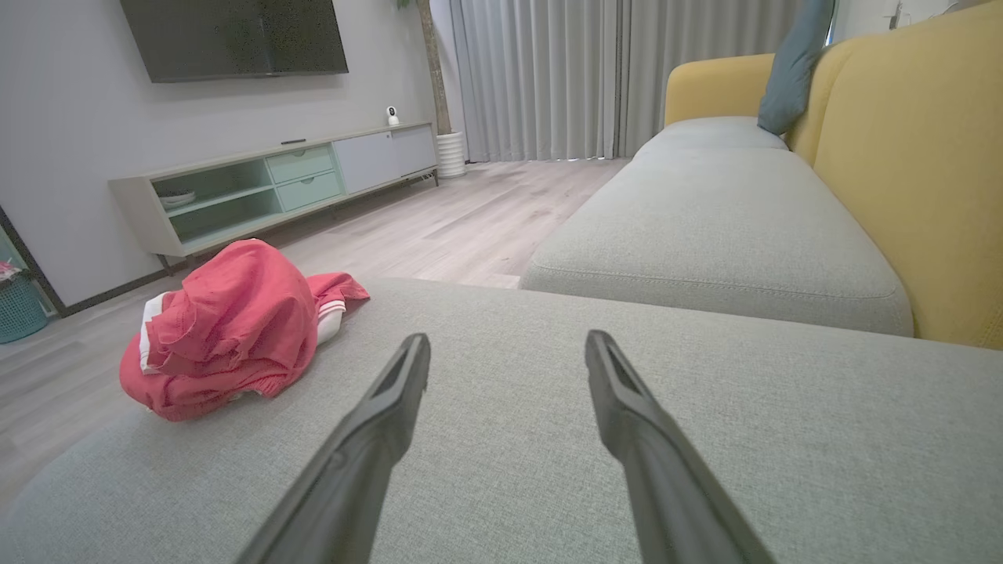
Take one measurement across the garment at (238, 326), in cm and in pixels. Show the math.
Physical size: about 17.3 cm
Edges: (162, 416), (292, 264)
Size in the image = sqrt((292 - 162)^2 + (416 - 264)^2) = 200 px
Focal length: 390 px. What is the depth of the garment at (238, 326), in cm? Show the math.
Distance = focal length * physical size / size in the image = 390 * 17.3 / 200 = 33.7 cm
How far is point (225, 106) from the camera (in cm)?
207.5
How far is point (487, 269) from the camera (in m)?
1.55
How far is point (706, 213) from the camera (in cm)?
69.5
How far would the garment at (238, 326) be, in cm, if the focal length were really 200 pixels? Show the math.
Distance = focal length * physical size / size in the image = 200 * 17.3 / 200 = 17.3 cm
